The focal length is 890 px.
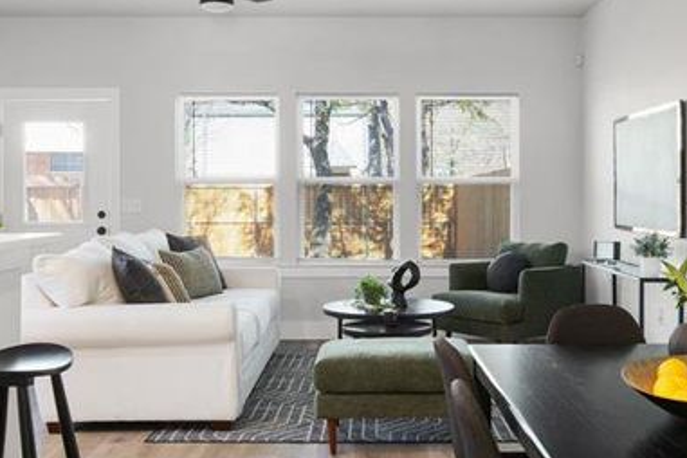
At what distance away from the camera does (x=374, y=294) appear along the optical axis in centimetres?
537

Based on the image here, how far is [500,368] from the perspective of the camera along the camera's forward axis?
2471 mm

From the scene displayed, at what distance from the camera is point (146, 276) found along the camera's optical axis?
490 centimetres

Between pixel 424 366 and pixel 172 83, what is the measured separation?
4.16 m

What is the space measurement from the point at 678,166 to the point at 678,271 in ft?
9.65

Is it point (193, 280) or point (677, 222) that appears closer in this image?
point (677, 222)

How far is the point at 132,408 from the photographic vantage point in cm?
478

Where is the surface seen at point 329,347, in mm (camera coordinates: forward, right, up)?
(4408, -65, -579)

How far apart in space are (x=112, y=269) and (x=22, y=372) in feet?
7.84

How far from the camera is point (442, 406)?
4203 millimetres

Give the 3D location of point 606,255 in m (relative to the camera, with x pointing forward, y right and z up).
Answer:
(6.19, 1.87, -0.18)

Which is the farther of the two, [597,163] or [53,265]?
[597,163]

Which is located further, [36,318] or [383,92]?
[383,92]

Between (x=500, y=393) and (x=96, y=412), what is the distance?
3.16m

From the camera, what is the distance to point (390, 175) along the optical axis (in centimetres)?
752

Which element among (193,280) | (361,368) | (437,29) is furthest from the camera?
(437,29)

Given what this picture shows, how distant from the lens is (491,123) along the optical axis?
746 centimetres

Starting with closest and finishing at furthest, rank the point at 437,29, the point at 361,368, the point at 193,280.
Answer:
the point at 361,368 → the point at 193,280 → the point at 437,29

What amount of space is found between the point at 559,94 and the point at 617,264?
6.82ft

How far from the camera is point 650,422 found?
6.19 feet

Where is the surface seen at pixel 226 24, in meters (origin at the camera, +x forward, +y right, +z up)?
(7.38, -0.97, 1.71)

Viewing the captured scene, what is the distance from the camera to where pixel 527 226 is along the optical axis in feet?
24.3

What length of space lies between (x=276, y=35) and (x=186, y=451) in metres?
4.03
